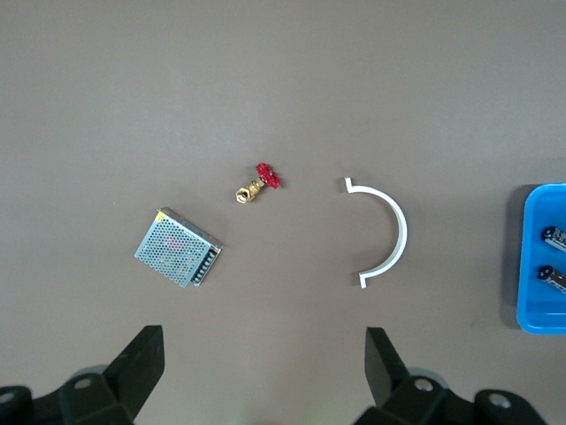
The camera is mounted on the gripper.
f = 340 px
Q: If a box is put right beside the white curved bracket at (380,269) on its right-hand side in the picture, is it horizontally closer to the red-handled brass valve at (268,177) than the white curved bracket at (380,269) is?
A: no
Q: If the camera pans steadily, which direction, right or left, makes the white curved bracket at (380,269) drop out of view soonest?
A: left
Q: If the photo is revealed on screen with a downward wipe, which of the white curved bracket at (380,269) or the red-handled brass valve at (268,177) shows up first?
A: the red-handled brass valve
